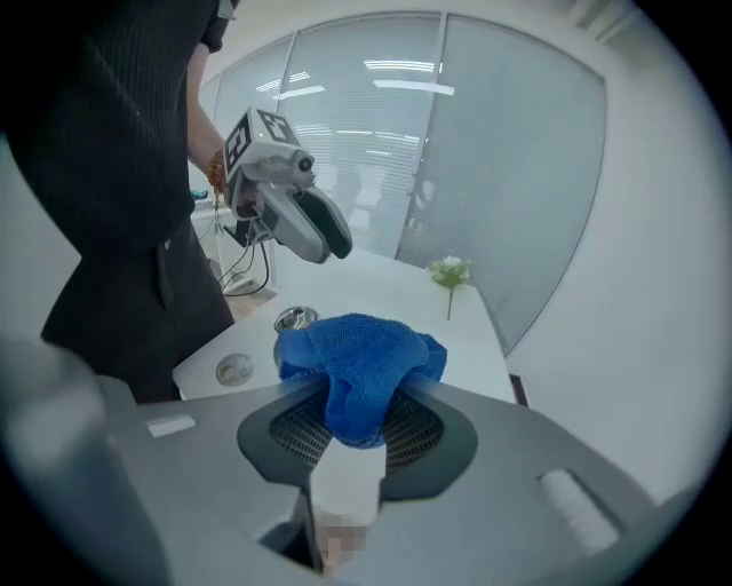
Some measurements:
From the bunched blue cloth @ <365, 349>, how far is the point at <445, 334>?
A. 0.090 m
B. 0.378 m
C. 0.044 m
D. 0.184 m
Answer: B
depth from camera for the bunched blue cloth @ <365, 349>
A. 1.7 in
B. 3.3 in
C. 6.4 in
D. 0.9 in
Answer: B
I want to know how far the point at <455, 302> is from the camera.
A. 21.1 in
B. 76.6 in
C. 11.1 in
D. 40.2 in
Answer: A
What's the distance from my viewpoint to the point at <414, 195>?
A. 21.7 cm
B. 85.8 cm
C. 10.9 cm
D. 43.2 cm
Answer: B
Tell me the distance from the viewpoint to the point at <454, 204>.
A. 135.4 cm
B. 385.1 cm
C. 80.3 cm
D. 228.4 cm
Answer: C
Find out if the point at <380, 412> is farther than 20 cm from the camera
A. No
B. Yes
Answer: A
